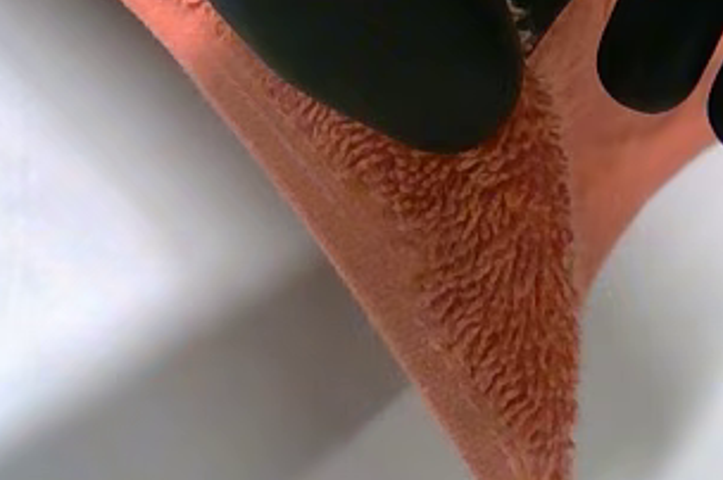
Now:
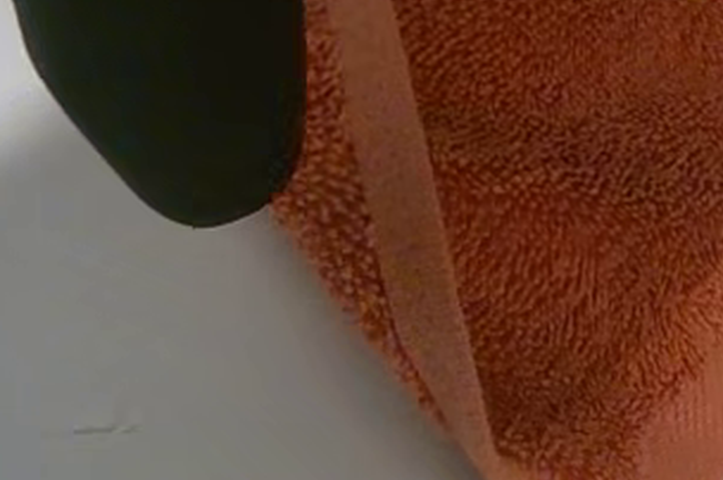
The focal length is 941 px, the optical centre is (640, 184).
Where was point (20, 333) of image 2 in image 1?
out of view
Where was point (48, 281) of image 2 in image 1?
out of view
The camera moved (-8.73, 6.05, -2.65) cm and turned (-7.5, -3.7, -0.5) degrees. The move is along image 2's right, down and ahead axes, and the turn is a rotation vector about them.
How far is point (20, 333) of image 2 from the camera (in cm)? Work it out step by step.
In image 1: out of view, so can't triangulate
Depth by eye ≈ 11.7 cm
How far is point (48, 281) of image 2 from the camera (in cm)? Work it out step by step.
In image 1: out of view, so can't triangulate
Depth by eye ≈ 12.1 cm
